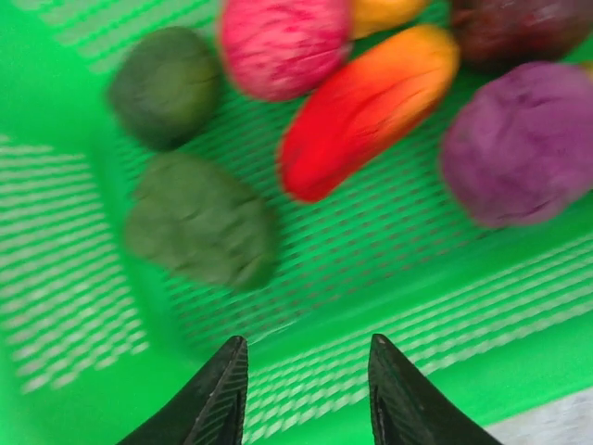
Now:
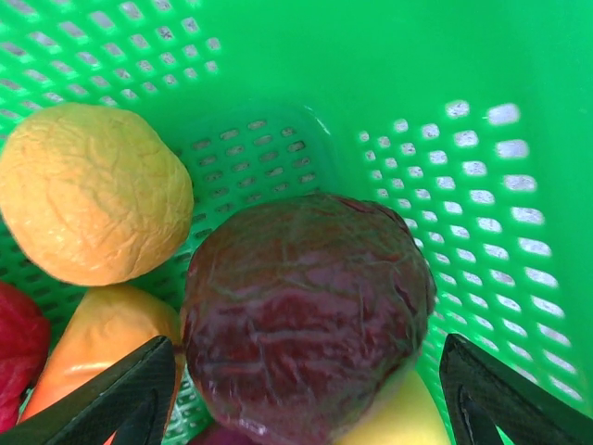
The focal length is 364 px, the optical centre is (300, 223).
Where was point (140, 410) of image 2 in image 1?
on the gripper
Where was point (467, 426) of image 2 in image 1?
on the gripper
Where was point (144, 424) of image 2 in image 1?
on the gripper
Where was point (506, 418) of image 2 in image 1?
on the gripper
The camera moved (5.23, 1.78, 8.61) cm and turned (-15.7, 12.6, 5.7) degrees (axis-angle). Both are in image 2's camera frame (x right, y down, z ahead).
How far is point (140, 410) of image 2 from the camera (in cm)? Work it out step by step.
Same point in image 1: it moves with the camera, so can't triangulate
Depth ≈ 8.0 cm
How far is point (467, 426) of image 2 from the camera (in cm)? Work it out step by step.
Same point in image 1: it moves with the camera, so can't triangulate
Depth ≈ 8.1 cm
